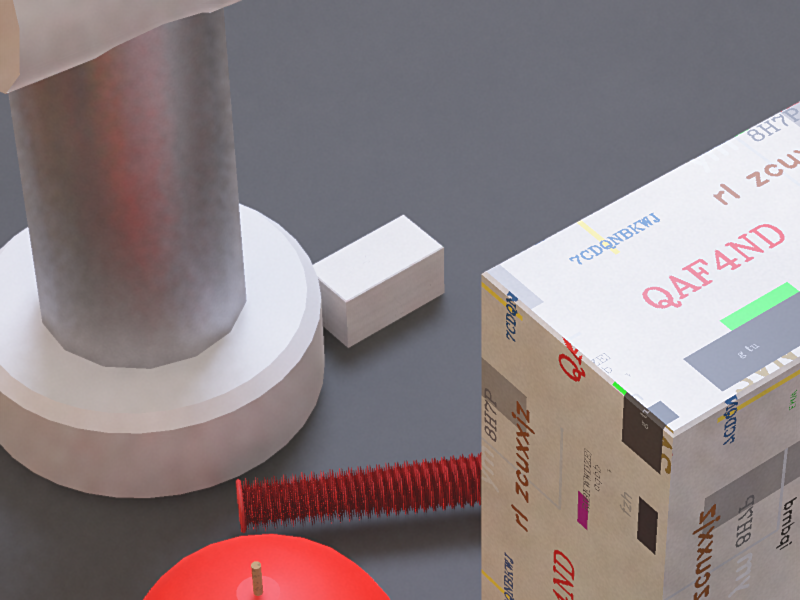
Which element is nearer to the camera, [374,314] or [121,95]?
[121,95]

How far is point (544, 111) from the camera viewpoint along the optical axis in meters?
0.954

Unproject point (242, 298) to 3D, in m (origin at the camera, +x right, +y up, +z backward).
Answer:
(-0.046, 0.000, -0.834)

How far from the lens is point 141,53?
2.437 ft

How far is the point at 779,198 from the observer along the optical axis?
1.964ft

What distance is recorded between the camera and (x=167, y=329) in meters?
0.811

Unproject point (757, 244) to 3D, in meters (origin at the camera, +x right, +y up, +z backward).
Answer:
(0.074, 0.011, -0.588)

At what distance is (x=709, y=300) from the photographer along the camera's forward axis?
22.69 inches

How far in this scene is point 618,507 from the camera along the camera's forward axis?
0.581 meters

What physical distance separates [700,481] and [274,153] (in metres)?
0.399

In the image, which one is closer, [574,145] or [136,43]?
[136,43]

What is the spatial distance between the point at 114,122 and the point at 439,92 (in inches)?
8.92

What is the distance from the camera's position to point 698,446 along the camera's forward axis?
1.829 ft

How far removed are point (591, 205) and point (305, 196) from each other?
9.3 cm

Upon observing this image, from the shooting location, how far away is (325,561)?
72.4cm

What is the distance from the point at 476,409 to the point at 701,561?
0.273 m

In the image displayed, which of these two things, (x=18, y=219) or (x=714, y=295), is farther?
(x=18, y=219)

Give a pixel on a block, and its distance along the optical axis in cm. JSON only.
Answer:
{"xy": [379, 280], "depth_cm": 86.6}
